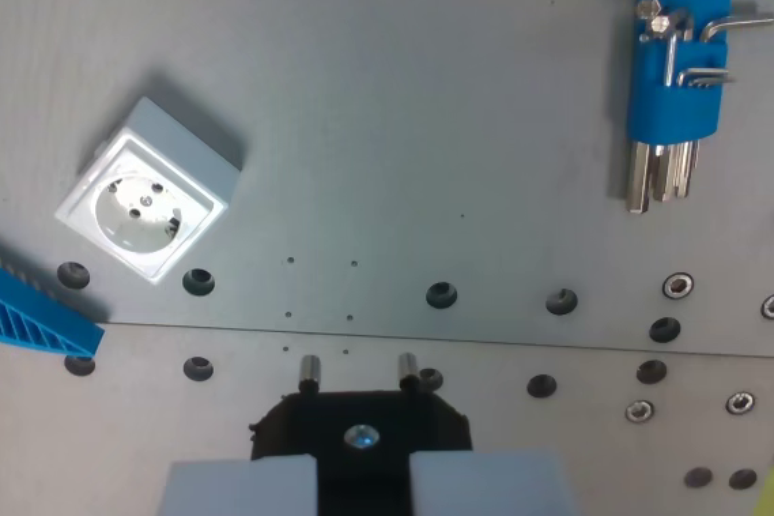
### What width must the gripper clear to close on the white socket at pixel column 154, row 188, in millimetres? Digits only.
59

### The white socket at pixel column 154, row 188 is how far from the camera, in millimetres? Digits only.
410

